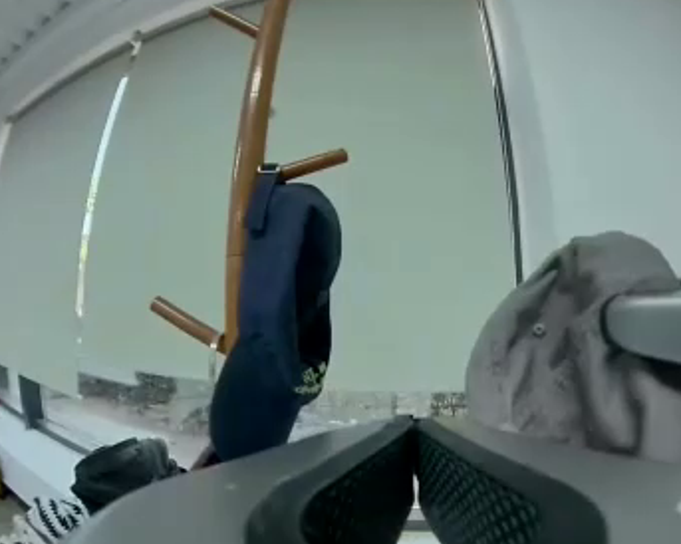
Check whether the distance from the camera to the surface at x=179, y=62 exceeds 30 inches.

yes

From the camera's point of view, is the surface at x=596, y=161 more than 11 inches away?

yes

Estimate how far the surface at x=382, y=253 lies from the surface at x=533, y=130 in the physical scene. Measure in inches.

The Euclidean distance from the surface at x=533, y=130 to the surface at x=382, y=253 measures 21.5 inches.

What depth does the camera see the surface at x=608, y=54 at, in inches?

The surface at x=608, y=54 lies at roughly 20.8 inches from the camera.

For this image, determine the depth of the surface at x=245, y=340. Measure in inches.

The distance from the camera to the surface at x=245, y=340 is 9.6 inches.

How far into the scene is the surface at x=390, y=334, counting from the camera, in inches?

The surface at x=390, y=334 is at a depth of 33.2 inches.

